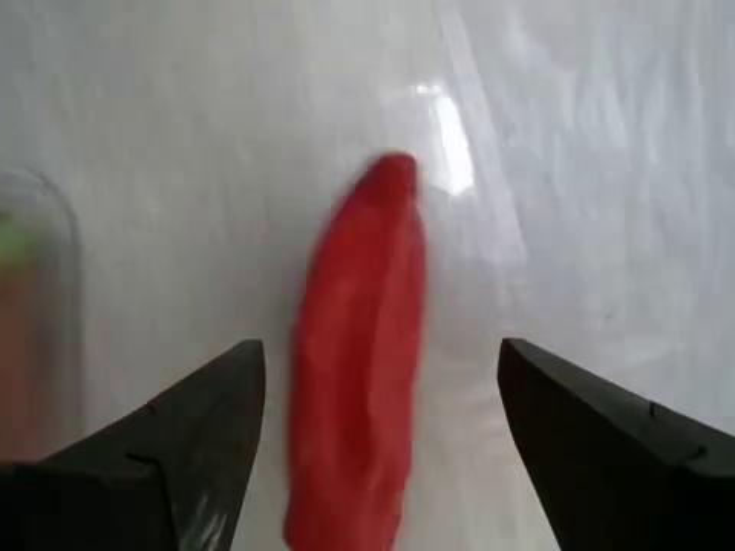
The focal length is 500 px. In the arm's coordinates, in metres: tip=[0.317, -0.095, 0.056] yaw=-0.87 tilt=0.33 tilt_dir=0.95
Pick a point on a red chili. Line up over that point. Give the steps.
Red chili: at (359, 322)
Going straight down, the gripper lands at: (379, 342)
Gap right in the image ≈ -0.005 m
Gap up in the image ≈ 0.006 m
Image right, in the arm's axes = (cos(yaw), sin(yaw)) = (cos(-0.87), sin(-0.87)) = (0.645, -0.764)
Image up, in the arm's axes = (-sin(yaw), cos(yaw)) = (0.764, 0.645)
Move = gap right × image right + gap up × image up = -0.005 × (0.645, -0.764) + 0.006 × (0.764, 0.645) = (0.001, 0.008) m
Target = tip + move = (0.317, -0.095) + (0.001, 0.008) = (0.318, -0.087) m
Length of the move = √(0.001² + 0.008²) = 0.008 m
Already lined up (within 0.02 m)? 0.008 < 0.02, so yes
